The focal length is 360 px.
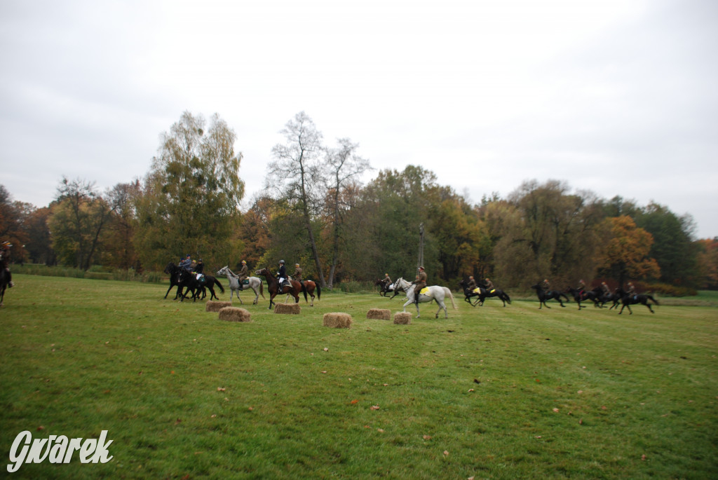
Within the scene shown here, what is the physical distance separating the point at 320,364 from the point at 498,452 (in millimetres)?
4326

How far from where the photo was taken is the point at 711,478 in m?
4.35

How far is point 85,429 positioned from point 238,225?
3941 centimetres

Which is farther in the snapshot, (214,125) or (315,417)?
(214,125)

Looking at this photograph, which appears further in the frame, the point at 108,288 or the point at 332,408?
the point at 108,288

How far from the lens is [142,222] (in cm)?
3809

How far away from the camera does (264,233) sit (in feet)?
192

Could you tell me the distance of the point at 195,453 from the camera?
14.2ft

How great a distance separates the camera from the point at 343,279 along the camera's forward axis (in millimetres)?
45312

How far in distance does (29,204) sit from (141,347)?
95776 millimetres

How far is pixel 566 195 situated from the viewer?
48125 mm

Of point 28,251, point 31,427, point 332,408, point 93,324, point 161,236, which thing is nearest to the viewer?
point 31,427

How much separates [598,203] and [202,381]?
2134 inches

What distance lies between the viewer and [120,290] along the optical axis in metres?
24.0

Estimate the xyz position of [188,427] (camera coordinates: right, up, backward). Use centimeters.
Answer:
(-229, -252, -491)

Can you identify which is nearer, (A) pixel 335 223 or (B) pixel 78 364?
(B) pixel 78 364

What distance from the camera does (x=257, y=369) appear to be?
24.6 feet

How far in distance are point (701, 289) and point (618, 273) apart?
22860 millimetres

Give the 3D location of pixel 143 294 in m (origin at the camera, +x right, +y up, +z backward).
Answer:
(-12.94, -3.28, -21.86)

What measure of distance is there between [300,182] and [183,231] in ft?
43.9

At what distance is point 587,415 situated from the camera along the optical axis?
20.3 ft

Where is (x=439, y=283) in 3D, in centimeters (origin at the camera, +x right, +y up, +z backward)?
(1394, -748, -6272)

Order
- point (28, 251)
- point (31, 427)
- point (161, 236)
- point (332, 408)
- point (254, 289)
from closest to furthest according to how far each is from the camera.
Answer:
point (31, 427), point (332, 408), point (254, 289), point (161, 236), point (28, 251)
